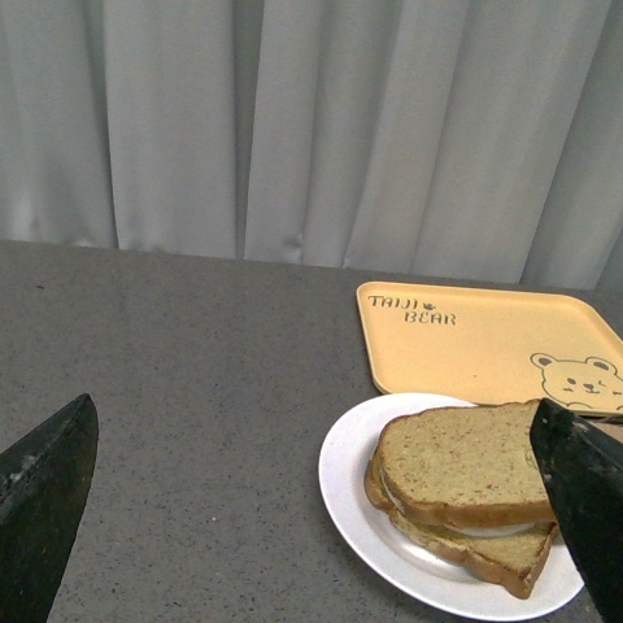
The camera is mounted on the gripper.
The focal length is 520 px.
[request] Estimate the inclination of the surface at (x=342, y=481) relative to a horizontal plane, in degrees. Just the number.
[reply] 28
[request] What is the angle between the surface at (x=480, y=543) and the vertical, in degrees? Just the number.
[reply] 71
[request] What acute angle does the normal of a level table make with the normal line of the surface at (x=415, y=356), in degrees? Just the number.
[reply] 1
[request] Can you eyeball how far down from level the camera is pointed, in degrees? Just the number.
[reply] 32
